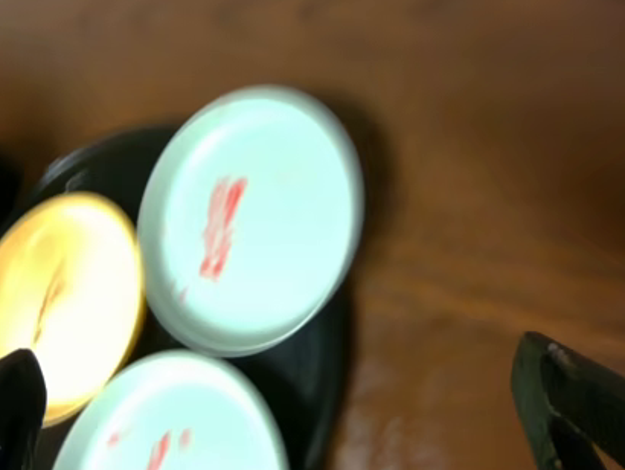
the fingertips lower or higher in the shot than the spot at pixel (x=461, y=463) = Higher.
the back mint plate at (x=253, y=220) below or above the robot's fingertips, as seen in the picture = Above.
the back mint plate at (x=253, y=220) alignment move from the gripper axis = Left by 0.009 m, down by 0.092 m.
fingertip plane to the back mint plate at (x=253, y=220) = 0.251 m.
